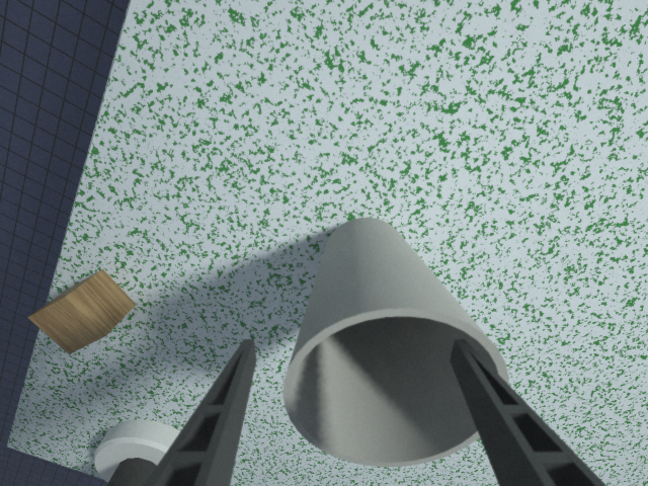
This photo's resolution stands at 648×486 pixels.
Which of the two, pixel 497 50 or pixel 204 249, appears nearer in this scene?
pixel 497 50

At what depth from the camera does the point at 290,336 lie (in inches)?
9.72

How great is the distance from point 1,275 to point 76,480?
3.803 feet

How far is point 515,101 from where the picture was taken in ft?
0.569

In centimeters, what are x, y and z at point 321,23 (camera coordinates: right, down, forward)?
(-0.1, -11.3, 16.1)

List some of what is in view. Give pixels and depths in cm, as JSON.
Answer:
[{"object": "cup", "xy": [381, 362], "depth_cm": 16.8}, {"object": "cube", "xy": [84, 312], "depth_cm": 20.0}]

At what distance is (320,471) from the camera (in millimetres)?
319

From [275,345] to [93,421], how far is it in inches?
8.05

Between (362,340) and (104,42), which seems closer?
(362,340)

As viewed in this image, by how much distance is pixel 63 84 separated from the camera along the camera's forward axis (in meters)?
0.794

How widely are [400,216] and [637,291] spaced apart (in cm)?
18.1

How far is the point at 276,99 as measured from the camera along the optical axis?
17.6 cm

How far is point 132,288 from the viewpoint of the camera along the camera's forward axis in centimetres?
23.2

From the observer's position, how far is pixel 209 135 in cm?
18.5

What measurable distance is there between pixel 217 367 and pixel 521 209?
258 millimetres

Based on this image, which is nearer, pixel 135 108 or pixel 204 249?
pixel 135 108

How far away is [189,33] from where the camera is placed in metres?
0.164

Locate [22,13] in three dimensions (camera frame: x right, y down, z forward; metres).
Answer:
(-0.707, -0.538, 0.733)
